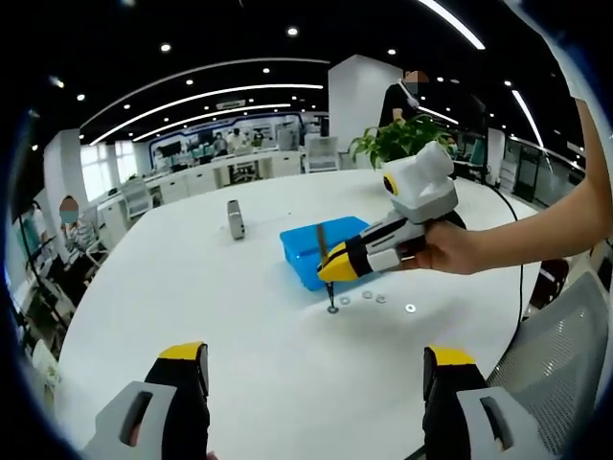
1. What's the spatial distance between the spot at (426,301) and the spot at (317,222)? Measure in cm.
33.8
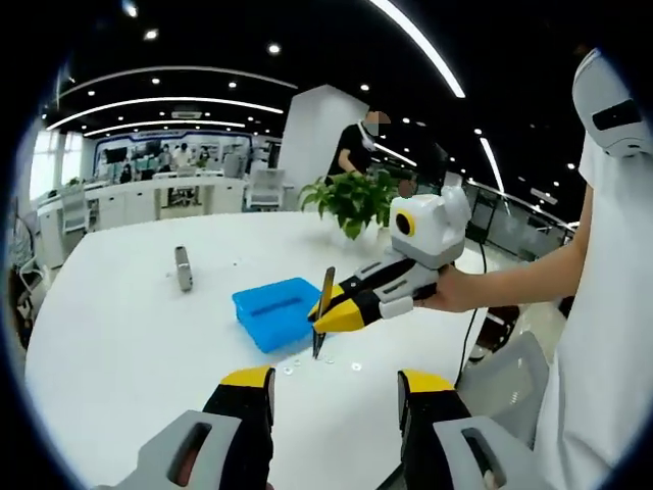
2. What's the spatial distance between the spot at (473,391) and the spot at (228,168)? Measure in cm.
364.8
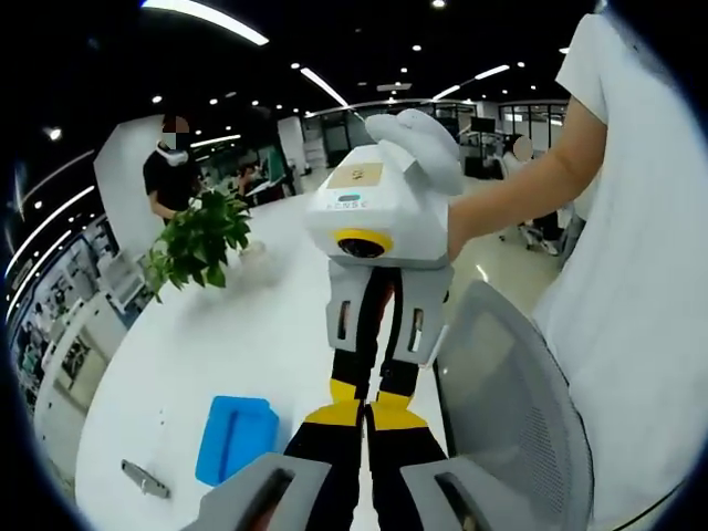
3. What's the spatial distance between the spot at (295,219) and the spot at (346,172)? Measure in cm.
112.2
